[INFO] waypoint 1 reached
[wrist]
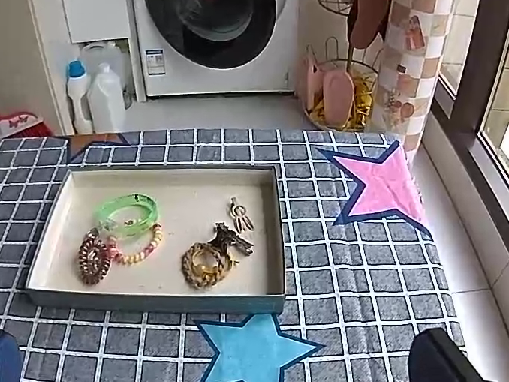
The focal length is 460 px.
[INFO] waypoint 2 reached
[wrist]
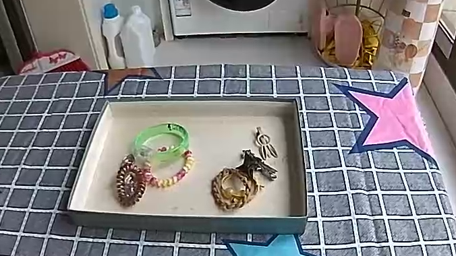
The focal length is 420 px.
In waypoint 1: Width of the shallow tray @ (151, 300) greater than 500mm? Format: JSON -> {"result": false}
